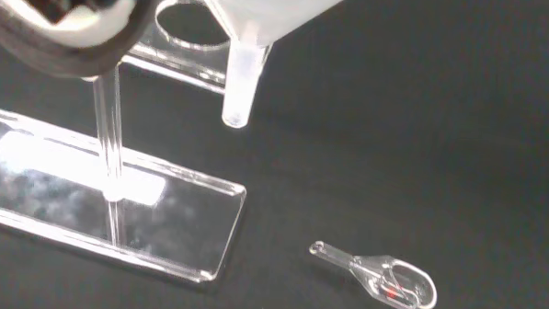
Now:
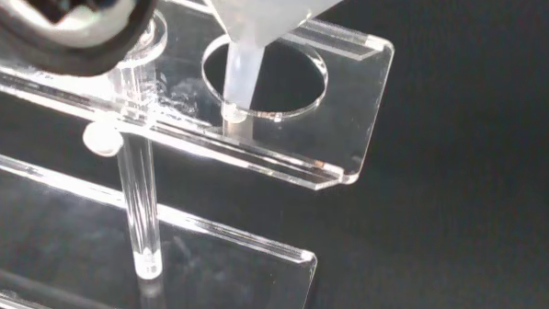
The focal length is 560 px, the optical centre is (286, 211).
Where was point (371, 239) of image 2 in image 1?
[290, 179]
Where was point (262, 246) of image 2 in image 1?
[204, 181]
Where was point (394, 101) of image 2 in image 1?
[314, 77]
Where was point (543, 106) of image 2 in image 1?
[433, 85]
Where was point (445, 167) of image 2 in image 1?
[351, 128]
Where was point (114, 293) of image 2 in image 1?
[86, 212]
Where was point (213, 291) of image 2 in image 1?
[165, 212]
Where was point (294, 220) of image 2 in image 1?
[230, 163]
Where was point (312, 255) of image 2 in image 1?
[242, 188]
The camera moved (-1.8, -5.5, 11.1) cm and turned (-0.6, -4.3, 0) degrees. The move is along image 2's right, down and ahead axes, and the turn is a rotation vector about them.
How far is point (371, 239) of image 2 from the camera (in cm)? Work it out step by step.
In image 1: (290, 179)
Lens distortion: small
Without the rotation = (290, 179) rotated by (0.6, 4.3, 0) degrees = (332, 173)
Parallax in y = 173 − 239 = -66 px
Pixels from centre = 173 − 211 = -38 px
Depth = (focal length × move down − pixels from centre × move ahead) / parallax = (560 × (-5.5) − (-38) × 11.1) / (-66) = (-3080 − (-421.8)) / (-66) = -2658.2 / (-66) = 40.3 cm
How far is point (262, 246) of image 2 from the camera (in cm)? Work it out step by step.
In image 1: (204, 181)
Lens distortion: small
Without the rotation = (204, 181) rotated by (0.6, 4.3, 0) degrees = (247, 175)
Parallax in y = 175 − 246 = -71 px
Pixels from centre = 175 − 211 = -36 px
Depth = (focal length × move down − pixels from centre × move ahead) / parallax = (560 × (-5.5) − (-36) × 11.1) / (-71) = (-3080 − (-399.6)) / (-71) = -2680.4 / (-71) = 37.8 cm
